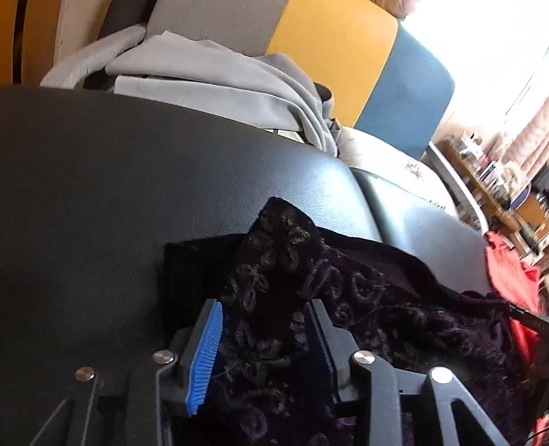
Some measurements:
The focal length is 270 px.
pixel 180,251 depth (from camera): 18.3 cm
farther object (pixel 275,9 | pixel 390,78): Pixel 390,78
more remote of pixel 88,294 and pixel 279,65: Pixel 279,65
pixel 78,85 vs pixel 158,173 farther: Pixel 78,85
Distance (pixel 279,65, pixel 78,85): 52.2 cm
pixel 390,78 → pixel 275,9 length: 45.6 cm
